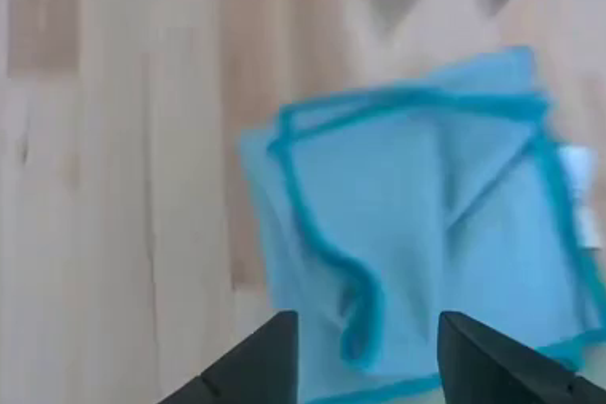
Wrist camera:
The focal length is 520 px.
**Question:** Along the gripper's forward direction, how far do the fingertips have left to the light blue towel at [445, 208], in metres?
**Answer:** 0.187

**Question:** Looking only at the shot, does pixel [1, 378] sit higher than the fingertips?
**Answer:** no

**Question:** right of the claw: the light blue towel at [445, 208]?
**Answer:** yes

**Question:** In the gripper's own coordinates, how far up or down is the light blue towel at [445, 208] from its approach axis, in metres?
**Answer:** 0.030 down

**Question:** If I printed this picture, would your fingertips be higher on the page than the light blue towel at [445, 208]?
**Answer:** no

